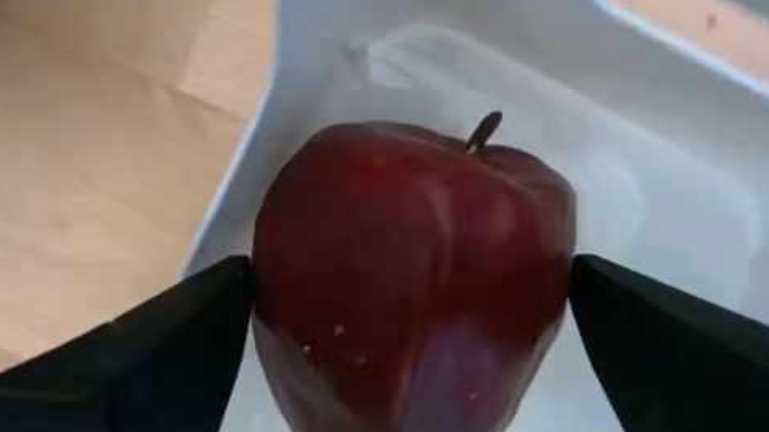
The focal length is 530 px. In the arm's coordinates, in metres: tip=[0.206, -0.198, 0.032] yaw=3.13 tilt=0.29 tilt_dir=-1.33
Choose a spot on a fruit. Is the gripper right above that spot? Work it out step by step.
Fruit: at (415, 226)
Going straight down, the gripper lands at: (408, 284)
Gap right in the picture: about 0.000 m
Gap up in the picture: about 0.015 m
Picture right, in the arm's axes = (cos(yaw), sin(yaw)) = (cos(3.13), sin(3.13)) = (-1.000, 0.012)
Picture up, in the arm's axes = (-sin(yaw), cos(yaw)) = (-0.012, -1.000)
Move = gap right * picture right + gap up * picture up = 0.000 * (-1.000, 0.012) + 0.015 * (-0.012, -1.000) = (0.000, -0.015) m
Target = tip + move = (0.206, -0.198) + (0.000, -0.015) = (0.206, -0.213) m
Length of the move = sqrt(0.000^2 + (-0.015)^2) = 0.015 m
Lined up (within 0.02 m)? 0.015 < 0.02, so yes
